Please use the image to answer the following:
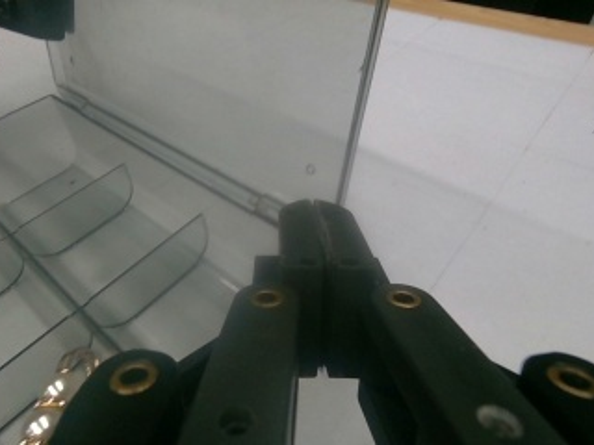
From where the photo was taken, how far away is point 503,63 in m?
0.303

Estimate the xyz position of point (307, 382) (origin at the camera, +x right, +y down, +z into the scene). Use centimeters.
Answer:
(0.4, 5.8, 14.5)

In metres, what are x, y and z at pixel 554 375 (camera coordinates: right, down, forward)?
(0.037, 0.022, 0.059)

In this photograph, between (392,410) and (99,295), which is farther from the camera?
(99,295)

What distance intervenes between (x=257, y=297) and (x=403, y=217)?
0.140m

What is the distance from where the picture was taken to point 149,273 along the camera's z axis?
0.181 m

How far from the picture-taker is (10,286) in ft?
0.580

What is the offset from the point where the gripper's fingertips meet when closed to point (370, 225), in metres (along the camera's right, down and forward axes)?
(0.031, -0.005, 0.085)

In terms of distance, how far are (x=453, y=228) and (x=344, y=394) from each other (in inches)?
3.80

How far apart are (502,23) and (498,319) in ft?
1.016

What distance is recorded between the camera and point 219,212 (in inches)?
8.13

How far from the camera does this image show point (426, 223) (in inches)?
7.78

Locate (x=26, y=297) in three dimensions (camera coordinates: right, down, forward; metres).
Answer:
(-0.120, 0.034, 0.173)

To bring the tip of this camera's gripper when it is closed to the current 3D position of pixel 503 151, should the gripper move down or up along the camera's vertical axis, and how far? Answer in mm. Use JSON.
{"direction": "up", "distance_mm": 47}

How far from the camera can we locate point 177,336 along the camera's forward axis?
0.159m

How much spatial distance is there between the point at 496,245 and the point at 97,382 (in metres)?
0.178

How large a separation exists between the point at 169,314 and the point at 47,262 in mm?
72

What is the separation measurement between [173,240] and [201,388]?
5.87 inches

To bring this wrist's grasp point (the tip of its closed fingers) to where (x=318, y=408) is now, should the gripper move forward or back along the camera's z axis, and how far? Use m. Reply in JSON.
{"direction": "forward", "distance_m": 0.027}

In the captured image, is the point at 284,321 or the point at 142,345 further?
the point at 142,345

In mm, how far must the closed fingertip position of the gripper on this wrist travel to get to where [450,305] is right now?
83

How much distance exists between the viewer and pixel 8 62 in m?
0.342

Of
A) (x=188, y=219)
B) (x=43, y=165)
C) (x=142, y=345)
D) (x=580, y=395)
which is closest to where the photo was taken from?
(x=580, y=395)

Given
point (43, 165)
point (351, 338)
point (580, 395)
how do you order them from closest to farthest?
point (580, 395), point (351, 338), point (43, 165)

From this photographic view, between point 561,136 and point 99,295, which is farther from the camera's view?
point 561,136

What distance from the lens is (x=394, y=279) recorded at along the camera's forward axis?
17.5 cm

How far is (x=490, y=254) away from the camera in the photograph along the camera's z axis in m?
0.183
